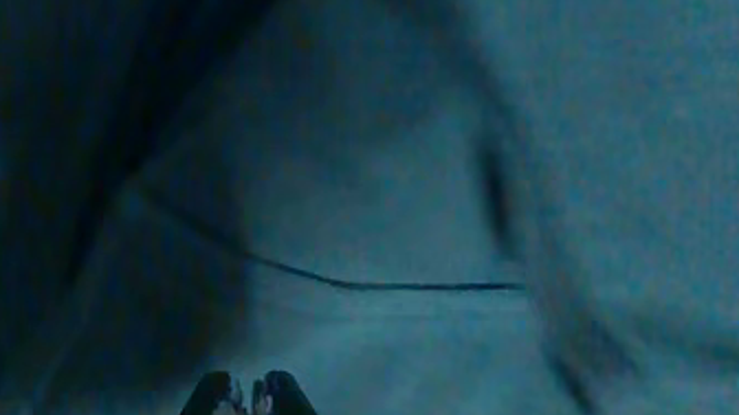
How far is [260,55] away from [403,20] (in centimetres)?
3.2

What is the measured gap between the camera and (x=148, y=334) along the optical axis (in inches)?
5.30

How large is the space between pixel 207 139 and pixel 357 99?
0.105ft

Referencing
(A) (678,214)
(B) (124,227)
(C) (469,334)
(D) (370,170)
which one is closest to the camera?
(B) (124,227)

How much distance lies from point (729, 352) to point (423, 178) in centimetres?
11.5

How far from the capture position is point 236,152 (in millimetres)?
134

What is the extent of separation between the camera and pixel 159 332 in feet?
0.45

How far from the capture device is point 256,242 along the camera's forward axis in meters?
0.14

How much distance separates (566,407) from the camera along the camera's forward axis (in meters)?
0.20

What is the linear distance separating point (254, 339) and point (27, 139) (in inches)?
2.39

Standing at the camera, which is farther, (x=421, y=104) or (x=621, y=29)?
(x=621, y=29)

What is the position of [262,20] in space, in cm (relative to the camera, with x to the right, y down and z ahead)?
(-2.0, -3.5, 13.1)

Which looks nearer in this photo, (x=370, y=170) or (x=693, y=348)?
(x=370, y=170)

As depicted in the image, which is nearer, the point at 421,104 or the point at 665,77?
the point at 421,104

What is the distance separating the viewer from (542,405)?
7.55 inches

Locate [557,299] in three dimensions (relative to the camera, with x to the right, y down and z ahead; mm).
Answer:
(44, 22, 184)

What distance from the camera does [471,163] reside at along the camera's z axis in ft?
0.53

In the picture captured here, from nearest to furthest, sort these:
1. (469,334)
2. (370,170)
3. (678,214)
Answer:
(370,170)
(469,334)
(678,214)

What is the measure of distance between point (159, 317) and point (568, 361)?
0.11 meters

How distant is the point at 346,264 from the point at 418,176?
0.079ft

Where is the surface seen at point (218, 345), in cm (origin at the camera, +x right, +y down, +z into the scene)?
(-3.1, 2.8, 14.3)

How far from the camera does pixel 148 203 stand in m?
0.13

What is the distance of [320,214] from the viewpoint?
0.14m
